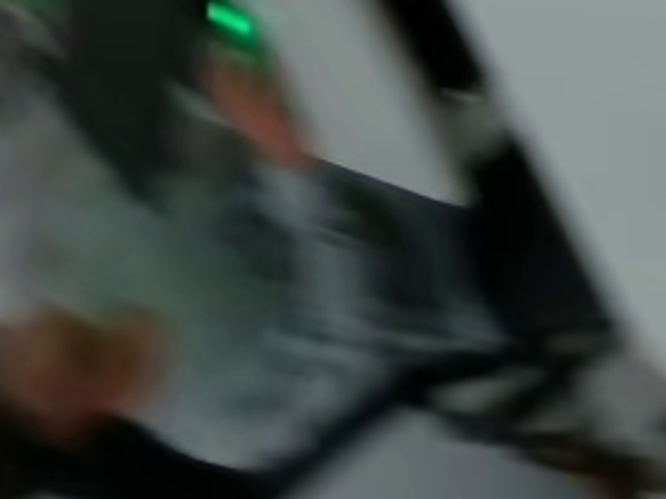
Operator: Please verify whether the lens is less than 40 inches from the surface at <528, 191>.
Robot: No.
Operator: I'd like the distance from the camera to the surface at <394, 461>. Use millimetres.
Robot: 2685 millimetres.
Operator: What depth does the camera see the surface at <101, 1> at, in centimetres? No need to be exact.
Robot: 185 centimetres.
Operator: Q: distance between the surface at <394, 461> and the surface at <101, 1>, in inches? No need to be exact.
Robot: 44 inches.
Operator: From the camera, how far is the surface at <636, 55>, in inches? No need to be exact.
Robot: 25 inches.
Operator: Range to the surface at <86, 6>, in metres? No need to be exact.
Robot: 1.87 metres.
